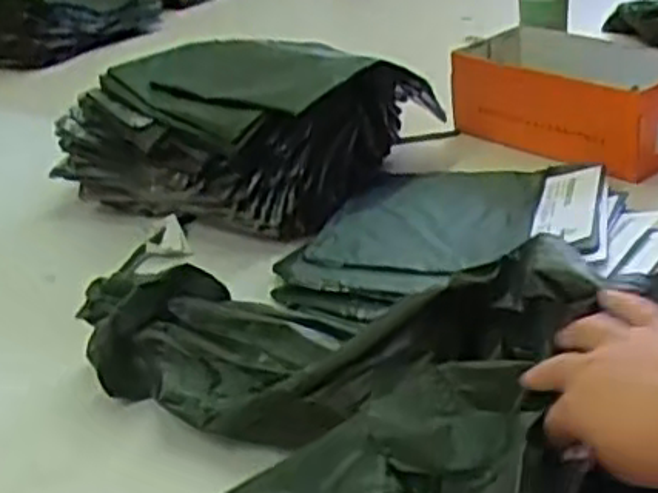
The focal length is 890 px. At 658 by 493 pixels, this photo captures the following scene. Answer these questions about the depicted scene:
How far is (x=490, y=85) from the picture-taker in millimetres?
1134

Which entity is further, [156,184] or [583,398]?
[156,184]

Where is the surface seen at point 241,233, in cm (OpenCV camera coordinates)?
(-10.0, -1.5, 102.3)

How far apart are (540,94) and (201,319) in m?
0.559

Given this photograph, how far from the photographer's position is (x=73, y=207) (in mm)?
1142

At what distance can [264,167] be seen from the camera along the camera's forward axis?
96.7 cm

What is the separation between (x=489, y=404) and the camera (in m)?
0.617

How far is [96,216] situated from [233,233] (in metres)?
0.208

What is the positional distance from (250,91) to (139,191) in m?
0.181

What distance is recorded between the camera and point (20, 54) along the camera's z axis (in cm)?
165.7

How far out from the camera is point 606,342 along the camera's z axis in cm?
48.1

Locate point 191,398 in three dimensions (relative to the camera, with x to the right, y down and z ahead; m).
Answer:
(-0.112, 0.124, 0.738)

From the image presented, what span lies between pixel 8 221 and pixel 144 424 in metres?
0.507

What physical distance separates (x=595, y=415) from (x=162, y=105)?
73.0 cm

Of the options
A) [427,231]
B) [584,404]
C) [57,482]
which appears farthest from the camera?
[427,231]

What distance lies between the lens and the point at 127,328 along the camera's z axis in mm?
780

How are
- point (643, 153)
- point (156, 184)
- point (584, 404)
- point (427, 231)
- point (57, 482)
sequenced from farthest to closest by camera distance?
point (643, 153) → point (156, 184) → point (427, 231) → point (57, 482) → point (584, 404)

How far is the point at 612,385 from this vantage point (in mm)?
446

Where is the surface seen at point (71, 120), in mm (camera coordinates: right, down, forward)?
(-319, -156, 1126)

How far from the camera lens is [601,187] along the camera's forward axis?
40.70 inches

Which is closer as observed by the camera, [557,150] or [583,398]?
[583,398]

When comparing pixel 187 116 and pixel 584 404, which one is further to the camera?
pixel 187 116

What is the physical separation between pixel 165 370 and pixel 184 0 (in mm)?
1389
